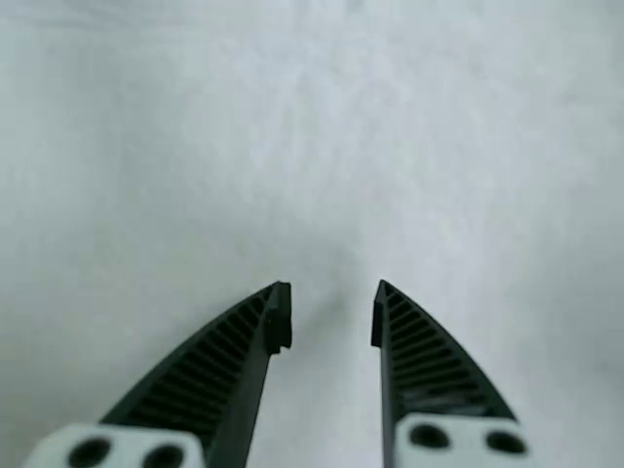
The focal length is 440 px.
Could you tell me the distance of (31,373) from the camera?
0.557 feet

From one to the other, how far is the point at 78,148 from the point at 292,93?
0.282 feet

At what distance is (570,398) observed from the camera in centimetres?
19.0

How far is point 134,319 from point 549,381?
0.174 meters

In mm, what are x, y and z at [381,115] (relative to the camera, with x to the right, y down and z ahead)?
(29, -49, 186)

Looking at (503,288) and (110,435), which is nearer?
(110,435)

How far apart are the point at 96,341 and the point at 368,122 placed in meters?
0.138

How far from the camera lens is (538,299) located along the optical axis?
19.0cm

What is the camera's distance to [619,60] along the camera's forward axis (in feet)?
0.628

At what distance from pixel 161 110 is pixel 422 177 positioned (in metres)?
0.111

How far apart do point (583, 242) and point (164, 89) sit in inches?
7.26

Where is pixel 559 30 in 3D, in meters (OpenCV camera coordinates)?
(0.106, -0.087, 0.190)

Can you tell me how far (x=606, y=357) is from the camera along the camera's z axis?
189 mm

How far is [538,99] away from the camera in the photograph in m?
0.189

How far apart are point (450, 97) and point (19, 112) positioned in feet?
0.574

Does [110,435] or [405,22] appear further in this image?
[405,22]

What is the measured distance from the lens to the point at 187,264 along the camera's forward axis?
17.0cm

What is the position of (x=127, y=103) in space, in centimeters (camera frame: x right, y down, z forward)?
(-7.2, -5.0, 17.1)

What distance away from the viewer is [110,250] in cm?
17.0

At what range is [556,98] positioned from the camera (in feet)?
0.620

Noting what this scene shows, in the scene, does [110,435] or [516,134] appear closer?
[110,435]
